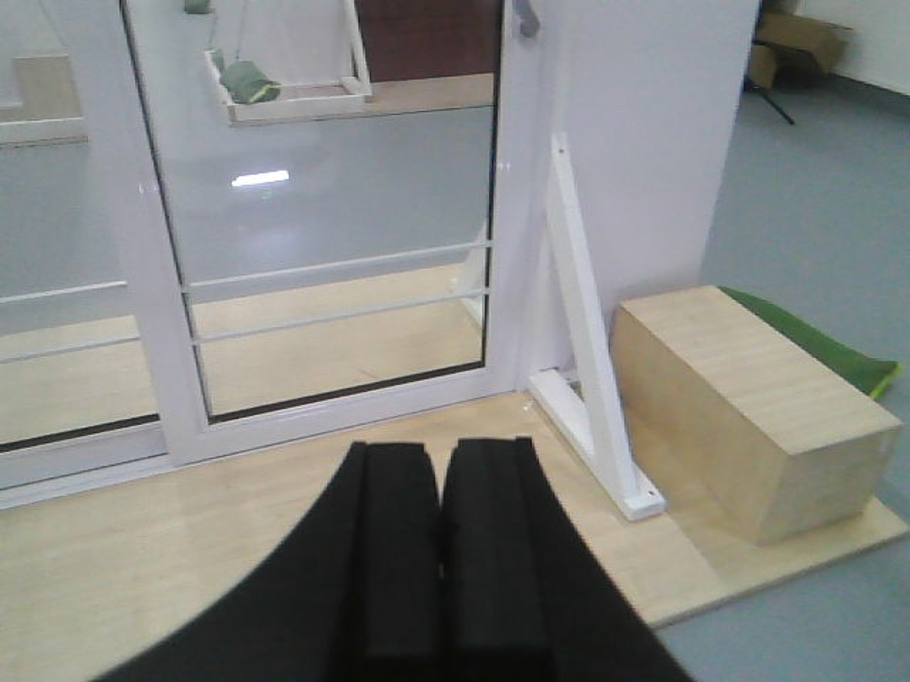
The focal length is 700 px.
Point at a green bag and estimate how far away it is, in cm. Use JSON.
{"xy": [248, 85], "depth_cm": 108.9}
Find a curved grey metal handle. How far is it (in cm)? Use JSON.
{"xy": [529, 27], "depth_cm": 114.2}
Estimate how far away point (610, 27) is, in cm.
121.9
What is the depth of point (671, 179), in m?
1.414
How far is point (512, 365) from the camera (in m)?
1.519
